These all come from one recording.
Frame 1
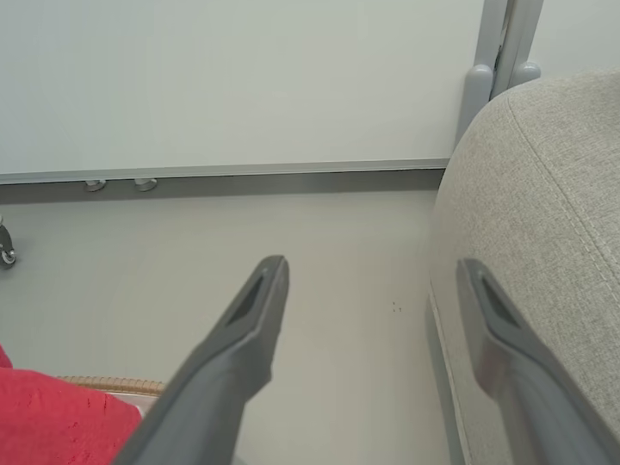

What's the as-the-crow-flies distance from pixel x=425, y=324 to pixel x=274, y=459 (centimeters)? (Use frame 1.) roughly 26 centimeters
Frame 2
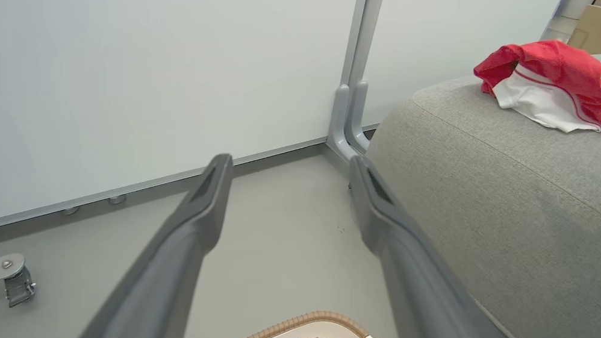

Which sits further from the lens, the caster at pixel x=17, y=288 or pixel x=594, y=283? the caster at pixel x=17, y=288
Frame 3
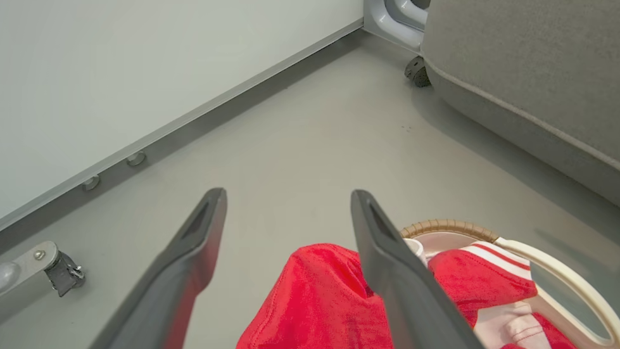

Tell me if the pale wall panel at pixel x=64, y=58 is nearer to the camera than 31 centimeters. no
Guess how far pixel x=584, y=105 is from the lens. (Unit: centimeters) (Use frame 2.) roughly 41 centimeters
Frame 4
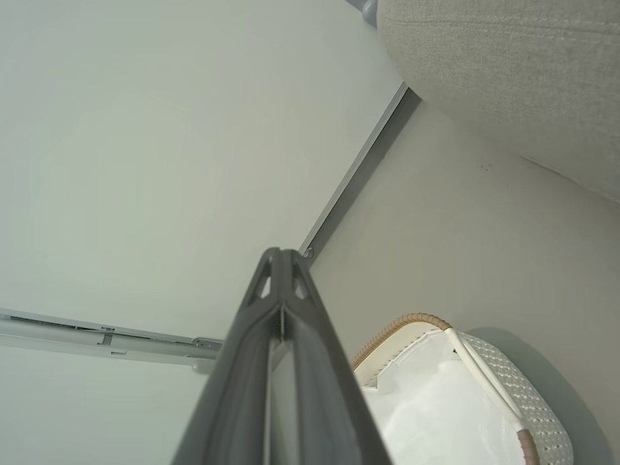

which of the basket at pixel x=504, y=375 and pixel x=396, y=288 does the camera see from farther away pixel x=396, y=288
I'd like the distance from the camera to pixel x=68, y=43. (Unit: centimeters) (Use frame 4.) roughly 50 centimeters
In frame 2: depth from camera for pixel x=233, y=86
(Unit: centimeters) roughly 62 centimeters
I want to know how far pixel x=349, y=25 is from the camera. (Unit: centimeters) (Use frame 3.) roughly 68 centimeters
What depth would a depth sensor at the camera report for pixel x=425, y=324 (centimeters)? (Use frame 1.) roughly 55 centimeters
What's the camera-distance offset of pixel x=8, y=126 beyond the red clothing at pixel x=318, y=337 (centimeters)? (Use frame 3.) roughly 15 centimeters
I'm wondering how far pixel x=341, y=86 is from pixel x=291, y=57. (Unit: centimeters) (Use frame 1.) roughly 8 centimeters
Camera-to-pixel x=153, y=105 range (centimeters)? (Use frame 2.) roughly 55 centimeters
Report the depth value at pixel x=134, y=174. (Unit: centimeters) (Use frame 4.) roughly 65 centimeters
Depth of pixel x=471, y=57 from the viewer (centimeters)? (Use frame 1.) roughly 58 centimeters
